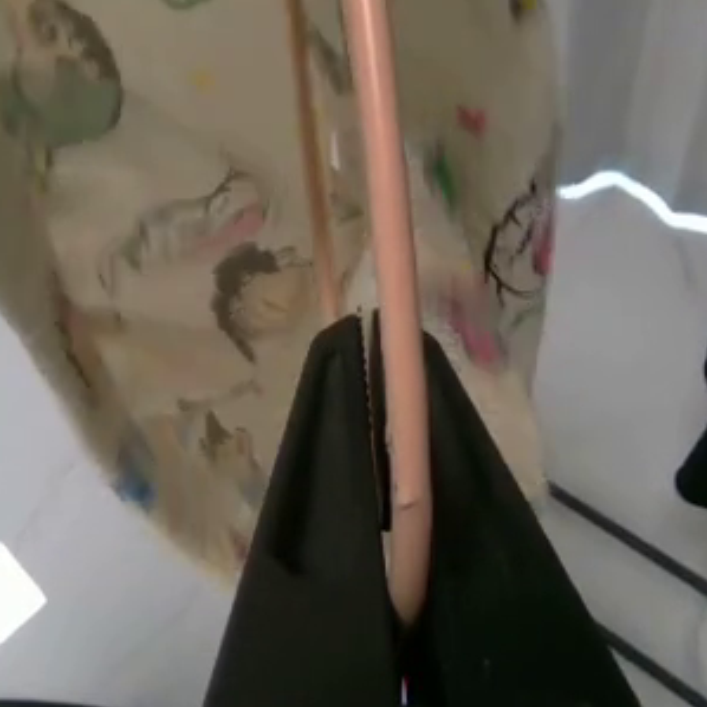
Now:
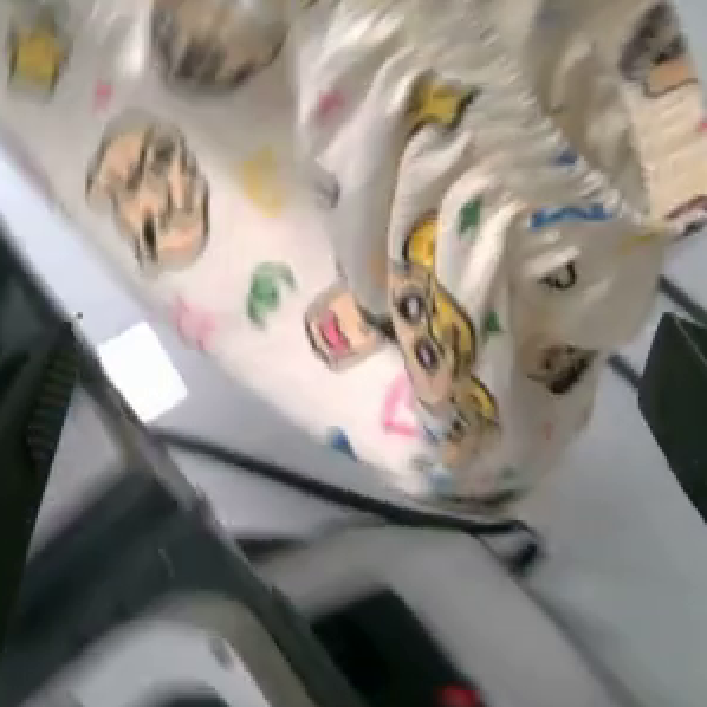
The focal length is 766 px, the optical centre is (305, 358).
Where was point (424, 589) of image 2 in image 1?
out of view
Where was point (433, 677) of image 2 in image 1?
out of view
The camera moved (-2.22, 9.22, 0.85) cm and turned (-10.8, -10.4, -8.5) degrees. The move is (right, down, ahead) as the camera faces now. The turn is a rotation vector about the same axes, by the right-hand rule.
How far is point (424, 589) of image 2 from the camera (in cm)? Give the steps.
Same point in image 1: out of view, so can't triangulate
Estimated depth ≈ 80.1 cm
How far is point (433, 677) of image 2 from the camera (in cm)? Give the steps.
Same point in image 1: out of view, so can't triangulate
Estimated depth ≈ 75.8 cm
